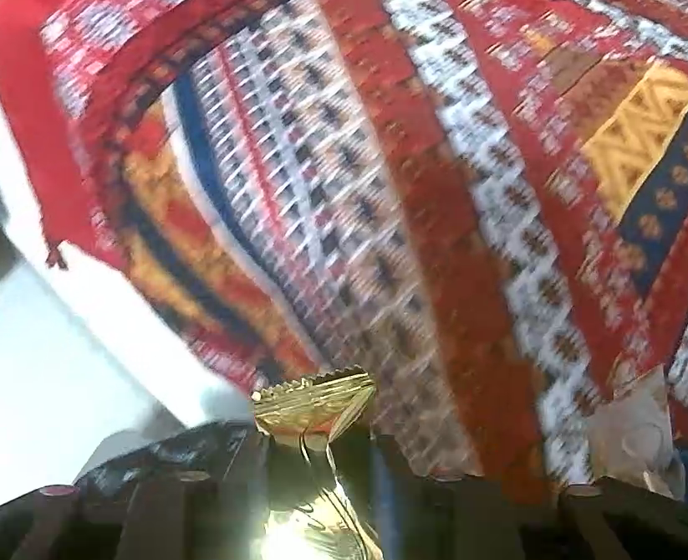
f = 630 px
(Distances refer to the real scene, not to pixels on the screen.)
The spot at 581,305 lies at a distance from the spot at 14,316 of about 835 millimetres.
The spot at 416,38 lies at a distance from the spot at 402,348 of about 172 millimetres.
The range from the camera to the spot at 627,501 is 88 millimetres.
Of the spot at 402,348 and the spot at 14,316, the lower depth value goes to the spot at 402,348.
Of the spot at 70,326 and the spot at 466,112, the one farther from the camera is the spot at 70,326.
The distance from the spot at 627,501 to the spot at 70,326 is 895 millimetres.
